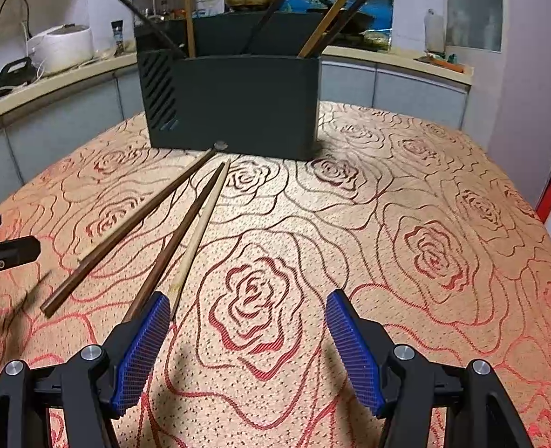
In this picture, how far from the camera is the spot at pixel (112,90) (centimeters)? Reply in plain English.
From the lens, the spot at pixel (112,90) is about 74.8 cm away.
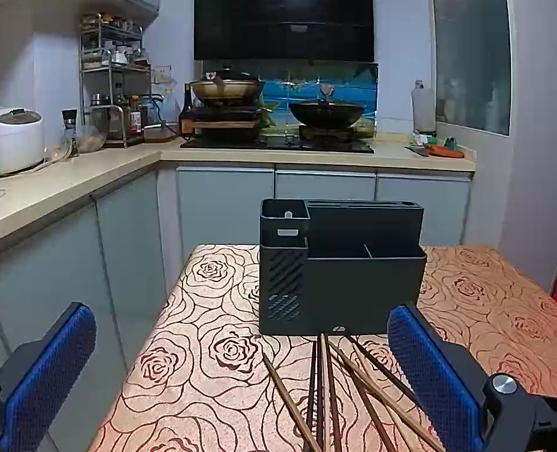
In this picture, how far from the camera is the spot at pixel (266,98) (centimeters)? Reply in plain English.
From the lens, the spot at pixel (266,98) is about 171.0 cm away.
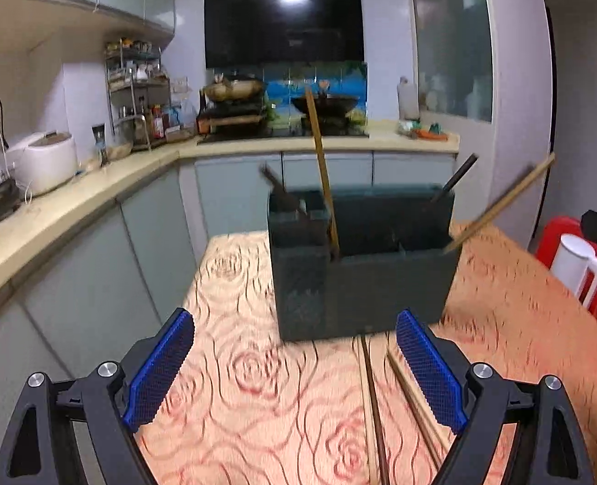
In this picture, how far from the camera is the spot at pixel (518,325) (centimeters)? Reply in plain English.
From the lens, the spot at pixel (518,325) is about 29.7 cm away.
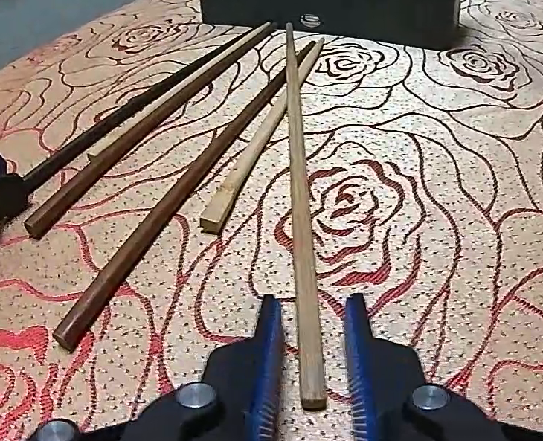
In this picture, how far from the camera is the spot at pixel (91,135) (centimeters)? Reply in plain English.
From the lens, the spot at pixel (91,135) is about 22.1 cm away.
